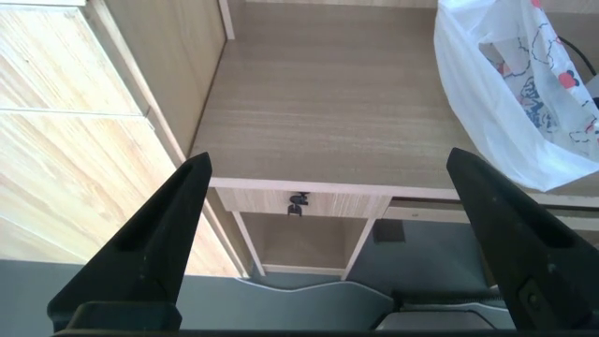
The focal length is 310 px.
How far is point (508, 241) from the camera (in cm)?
9.1
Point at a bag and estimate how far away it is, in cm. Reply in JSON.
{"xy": [524, 94], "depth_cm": 50.9}
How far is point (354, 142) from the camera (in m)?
0.473
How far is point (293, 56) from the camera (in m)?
0.582
